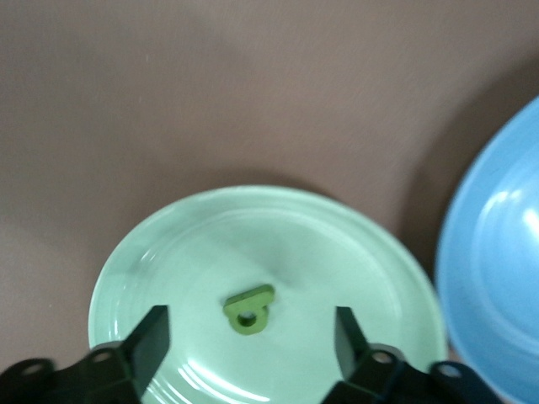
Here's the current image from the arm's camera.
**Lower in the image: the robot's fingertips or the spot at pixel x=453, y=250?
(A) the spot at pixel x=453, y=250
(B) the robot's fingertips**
(B)

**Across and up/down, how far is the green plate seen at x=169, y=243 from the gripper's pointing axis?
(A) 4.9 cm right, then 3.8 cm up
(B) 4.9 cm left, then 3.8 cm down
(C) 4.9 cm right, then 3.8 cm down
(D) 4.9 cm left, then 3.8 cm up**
(D)

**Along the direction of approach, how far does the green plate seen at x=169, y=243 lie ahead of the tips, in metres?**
0.026 m

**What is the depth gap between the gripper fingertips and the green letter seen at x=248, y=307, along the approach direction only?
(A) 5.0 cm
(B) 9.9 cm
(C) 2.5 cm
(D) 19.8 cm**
(C)

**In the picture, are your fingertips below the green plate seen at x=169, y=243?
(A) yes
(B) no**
(A)

